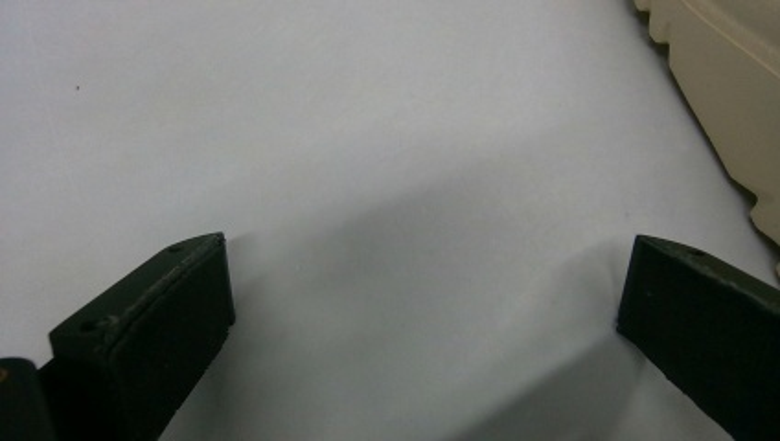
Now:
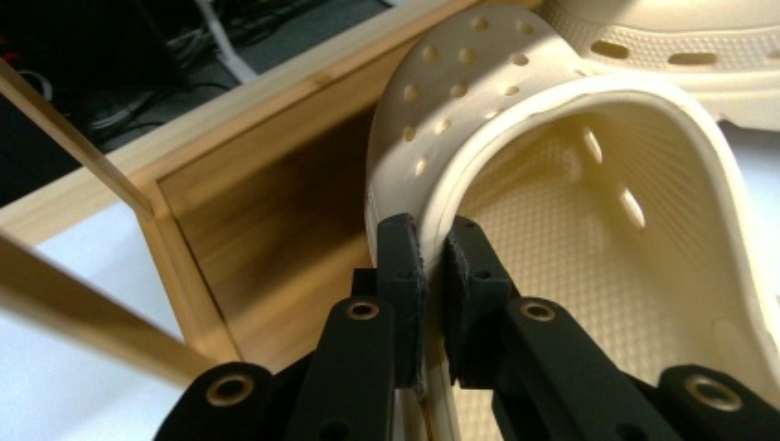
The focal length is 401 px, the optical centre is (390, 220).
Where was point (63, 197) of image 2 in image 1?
out of view
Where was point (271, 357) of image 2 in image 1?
out of view
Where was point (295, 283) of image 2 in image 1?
out of view
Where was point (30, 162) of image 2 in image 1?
out of view
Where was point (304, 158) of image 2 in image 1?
out of view
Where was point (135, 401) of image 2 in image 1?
out of view
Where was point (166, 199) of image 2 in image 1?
out of view
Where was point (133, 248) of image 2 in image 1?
out of view
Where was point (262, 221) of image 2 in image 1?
out of view
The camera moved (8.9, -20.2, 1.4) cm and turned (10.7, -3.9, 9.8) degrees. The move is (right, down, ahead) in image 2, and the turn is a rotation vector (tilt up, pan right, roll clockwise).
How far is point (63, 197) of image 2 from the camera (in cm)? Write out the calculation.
Same point in image 1: out of view, so can't triangulate
Estimated depth ≈ 29.1 cm
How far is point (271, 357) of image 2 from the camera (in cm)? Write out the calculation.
Same point in image 1: out of view, so can't triangulate
Estimated depth ≈ 19.3 cm
